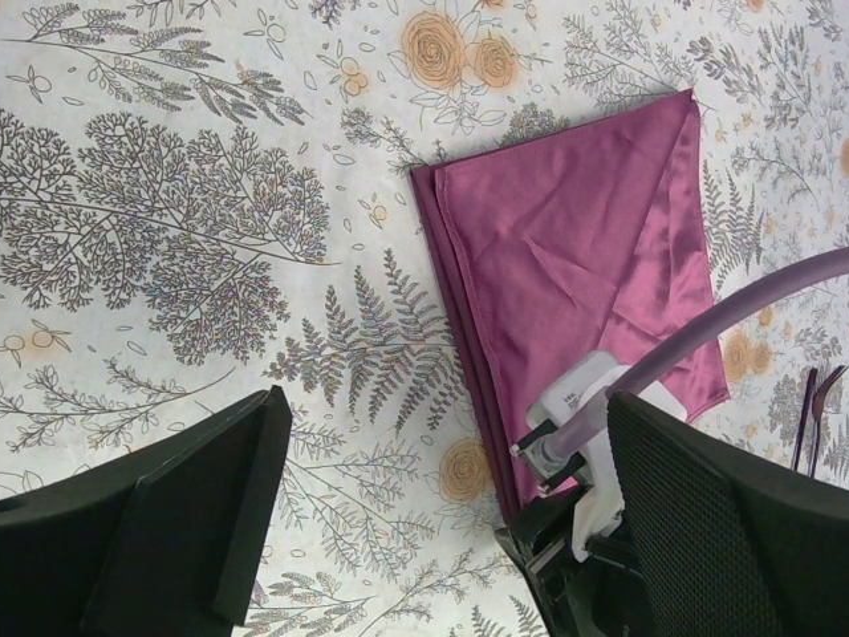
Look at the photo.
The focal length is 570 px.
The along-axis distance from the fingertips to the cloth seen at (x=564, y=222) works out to 197mm.
